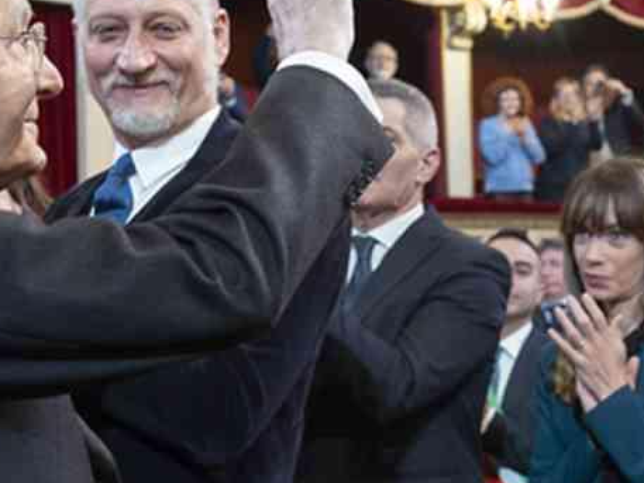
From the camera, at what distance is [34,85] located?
1.18m

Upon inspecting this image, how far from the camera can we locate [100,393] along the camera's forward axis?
145cm

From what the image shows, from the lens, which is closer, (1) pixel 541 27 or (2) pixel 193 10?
(2) pixel 193 10

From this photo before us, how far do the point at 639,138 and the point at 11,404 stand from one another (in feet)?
31.1

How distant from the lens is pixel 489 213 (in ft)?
30.1

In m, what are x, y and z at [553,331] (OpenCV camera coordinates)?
(0.40, 0.15, 2.36)

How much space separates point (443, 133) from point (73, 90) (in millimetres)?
3494

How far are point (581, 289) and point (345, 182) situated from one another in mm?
1500

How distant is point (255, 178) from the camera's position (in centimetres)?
109

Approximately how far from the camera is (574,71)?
12562mm

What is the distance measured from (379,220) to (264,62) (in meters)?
5.72

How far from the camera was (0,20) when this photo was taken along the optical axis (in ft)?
3.75

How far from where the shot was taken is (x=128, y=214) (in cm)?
170

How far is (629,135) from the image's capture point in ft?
33.3

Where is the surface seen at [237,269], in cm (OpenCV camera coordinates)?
(-6, 2, 104)

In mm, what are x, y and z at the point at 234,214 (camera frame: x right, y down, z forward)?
(-66, -21, 1054)

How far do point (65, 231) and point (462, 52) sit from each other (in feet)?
30.4

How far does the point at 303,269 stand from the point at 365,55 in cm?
887

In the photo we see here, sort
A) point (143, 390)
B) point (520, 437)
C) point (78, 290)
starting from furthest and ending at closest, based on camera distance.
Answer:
point (520, 437) → point (143, 390) → point (78, 290)

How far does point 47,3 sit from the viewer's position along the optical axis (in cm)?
723

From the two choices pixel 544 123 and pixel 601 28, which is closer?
pixel 544 123

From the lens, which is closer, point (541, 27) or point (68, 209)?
point (68, 209)

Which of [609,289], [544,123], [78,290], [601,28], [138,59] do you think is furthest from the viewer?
[601,28]
